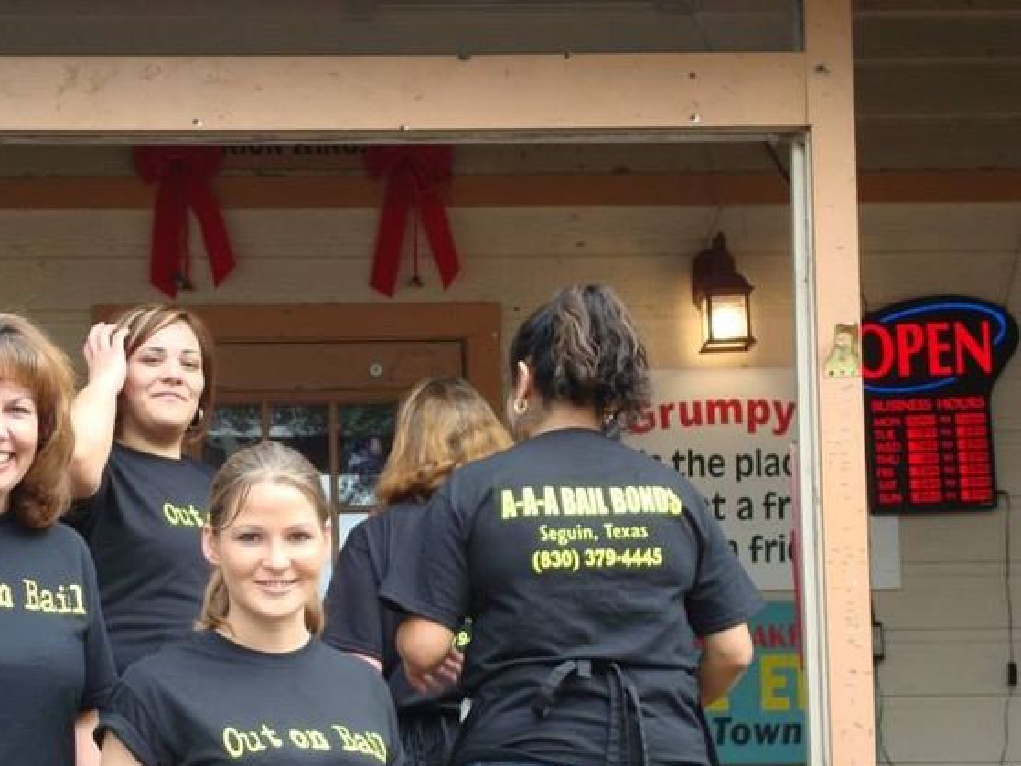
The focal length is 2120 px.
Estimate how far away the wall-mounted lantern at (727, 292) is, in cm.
699.6
